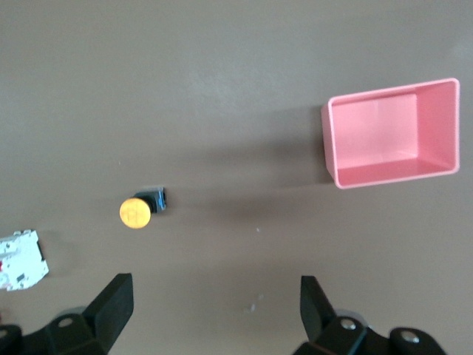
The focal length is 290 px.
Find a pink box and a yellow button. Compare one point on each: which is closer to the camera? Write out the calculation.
Pink box: pixel (393, 134), depth ≈ 39.5 cm
Yellow button: pixel (135, 211), depth ≈ 35.4 cm
Compare the depths: 35.4 < 39.5
Closer to the camera: yellow button
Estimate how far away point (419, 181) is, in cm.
40.9
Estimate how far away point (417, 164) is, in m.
0.38
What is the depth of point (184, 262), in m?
0.45
